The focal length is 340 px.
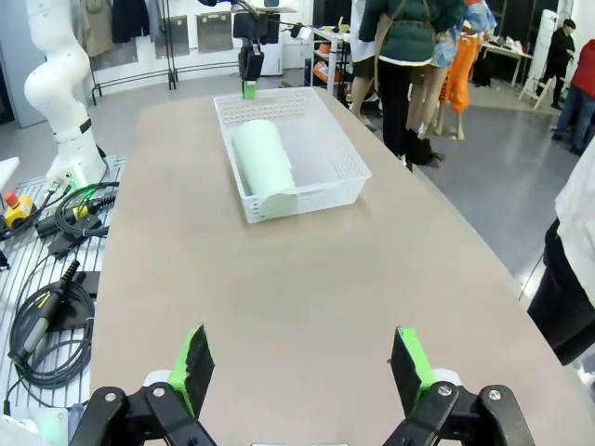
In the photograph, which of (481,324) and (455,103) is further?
(455,103)

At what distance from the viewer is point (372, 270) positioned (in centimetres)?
47.0

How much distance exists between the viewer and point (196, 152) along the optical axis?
2.312 feet

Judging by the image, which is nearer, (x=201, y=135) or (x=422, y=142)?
(x=201, y=135)

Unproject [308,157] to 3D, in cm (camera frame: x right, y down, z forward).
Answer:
(1.7, -16.4, 69.1)

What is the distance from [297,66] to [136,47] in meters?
1.953

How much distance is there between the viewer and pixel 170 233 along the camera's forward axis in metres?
0.513

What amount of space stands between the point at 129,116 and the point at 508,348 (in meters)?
3.365

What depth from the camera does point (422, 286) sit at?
44.9 cm

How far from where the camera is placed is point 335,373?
14.02 inches

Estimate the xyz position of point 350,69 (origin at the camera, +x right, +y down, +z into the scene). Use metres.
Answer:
(0.468, -1.533, 2.814)

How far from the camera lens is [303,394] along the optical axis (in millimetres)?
337

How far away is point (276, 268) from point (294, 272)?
1.02 inches

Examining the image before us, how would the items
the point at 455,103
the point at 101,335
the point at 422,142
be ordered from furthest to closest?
the point at 455,103 > the point at 422,142 > the point at 101,335

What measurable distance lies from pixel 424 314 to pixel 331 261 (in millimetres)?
151

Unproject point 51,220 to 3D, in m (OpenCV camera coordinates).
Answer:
(-0.624, -0.039, 0.687)

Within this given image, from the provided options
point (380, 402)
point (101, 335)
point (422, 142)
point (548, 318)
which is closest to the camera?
point (380, 402)

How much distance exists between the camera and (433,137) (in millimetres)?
2766

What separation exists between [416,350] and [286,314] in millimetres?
308

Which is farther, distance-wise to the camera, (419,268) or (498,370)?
(419,268)

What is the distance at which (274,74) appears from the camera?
3.638 metres

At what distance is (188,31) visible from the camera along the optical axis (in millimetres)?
3085

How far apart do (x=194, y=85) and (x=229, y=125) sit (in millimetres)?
3285
